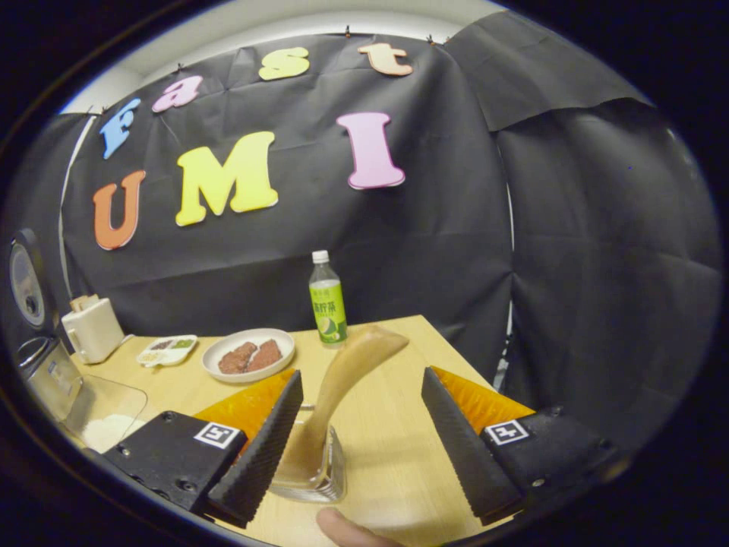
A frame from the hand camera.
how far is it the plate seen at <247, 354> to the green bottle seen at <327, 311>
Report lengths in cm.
19.1 centimeters

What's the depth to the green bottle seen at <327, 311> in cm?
45.1 centimeters

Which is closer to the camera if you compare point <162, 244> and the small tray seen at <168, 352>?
the small tray seen at <168, 352>

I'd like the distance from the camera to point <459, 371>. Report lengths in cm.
32.4 centimeters

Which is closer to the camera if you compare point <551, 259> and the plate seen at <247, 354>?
the plate seen at <247, 354>

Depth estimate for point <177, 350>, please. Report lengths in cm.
42.5 centimeters

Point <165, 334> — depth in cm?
60.8 centimeters

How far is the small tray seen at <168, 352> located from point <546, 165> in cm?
113.0 centimeters

